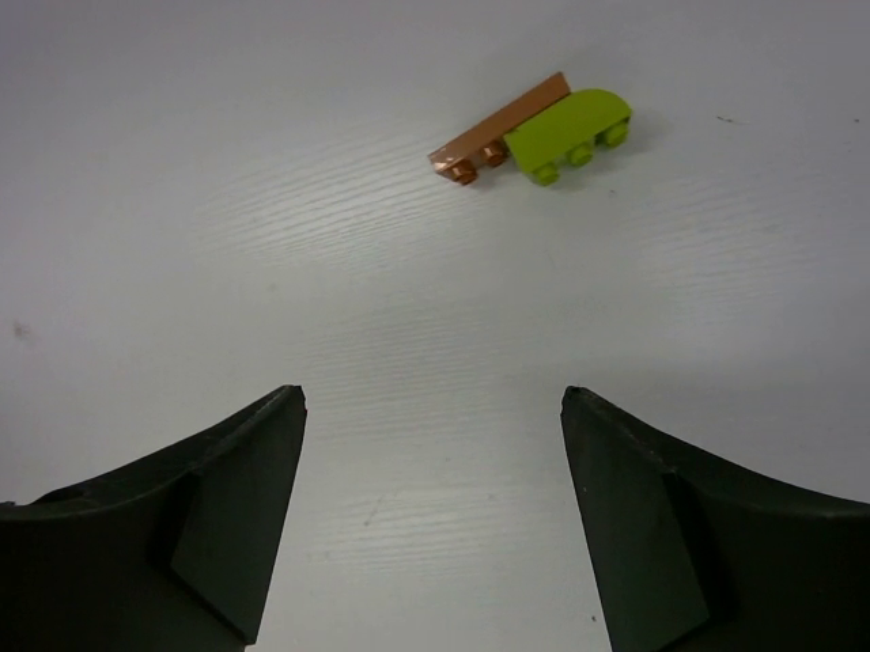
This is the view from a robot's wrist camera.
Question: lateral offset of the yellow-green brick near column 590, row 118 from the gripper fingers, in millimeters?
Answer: right 62mm

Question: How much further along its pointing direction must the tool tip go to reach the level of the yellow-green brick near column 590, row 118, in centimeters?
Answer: about 11.6cm

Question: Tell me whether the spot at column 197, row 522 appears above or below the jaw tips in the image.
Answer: below

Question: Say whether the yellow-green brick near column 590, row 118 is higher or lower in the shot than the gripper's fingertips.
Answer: higher

